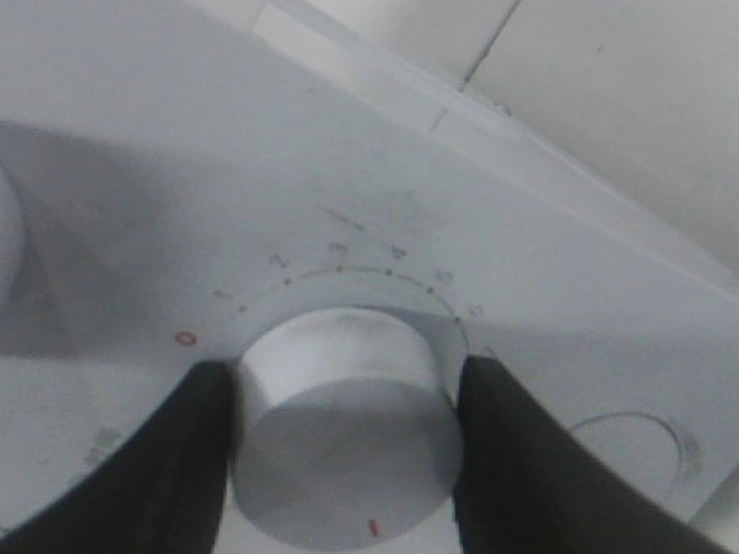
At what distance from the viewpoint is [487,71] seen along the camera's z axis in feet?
1.28

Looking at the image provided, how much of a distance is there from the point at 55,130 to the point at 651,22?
0.856ft

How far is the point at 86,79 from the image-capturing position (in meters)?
0.09

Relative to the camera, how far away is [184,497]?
9.0cm

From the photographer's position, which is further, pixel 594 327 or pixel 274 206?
pixel 594 327

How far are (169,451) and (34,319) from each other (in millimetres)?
35

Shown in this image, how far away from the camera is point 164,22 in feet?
0.30

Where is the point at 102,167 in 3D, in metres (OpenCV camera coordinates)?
(-0.037, -0.015, 0.099)

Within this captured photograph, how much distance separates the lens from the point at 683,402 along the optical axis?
0.14m

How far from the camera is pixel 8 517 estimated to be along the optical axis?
0.12 meters

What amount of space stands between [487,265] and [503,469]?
3.6cm

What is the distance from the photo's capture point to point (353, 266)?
0.12 metres

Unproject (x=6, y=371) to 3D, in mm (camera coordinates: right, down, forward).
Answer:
(-55, 14, 111)

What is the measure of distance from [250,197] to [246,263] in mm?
11

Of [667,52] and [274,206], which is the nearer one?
[274,206]

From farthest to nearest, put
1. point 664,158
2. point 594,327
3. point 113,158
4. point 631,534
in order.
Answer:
point 664,158 > point 594,327 > point 113,158 > point 631,534

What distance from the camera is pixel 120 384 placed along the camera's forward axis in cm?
11.7

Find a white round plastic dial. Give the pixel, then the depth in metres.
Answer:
[349, 440], 0.109 metres
